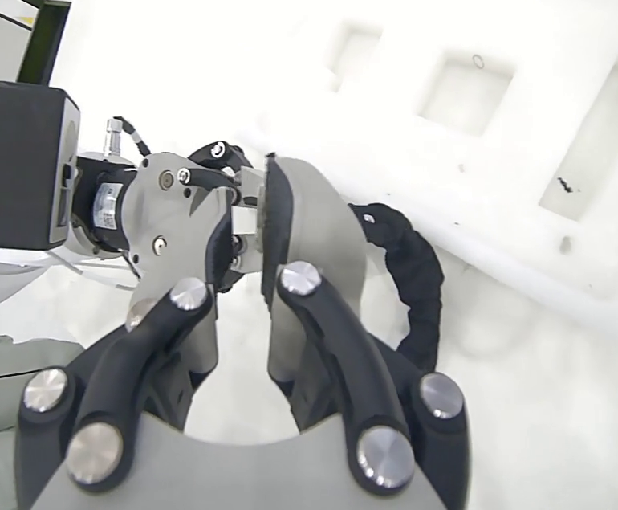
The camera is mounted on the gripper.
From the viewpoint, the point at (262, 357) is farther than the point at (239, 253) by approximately 7 in.
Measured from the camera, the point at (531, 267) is 10 in away.
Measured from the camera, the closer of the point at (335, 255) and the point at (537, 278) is the point at (335, 255).
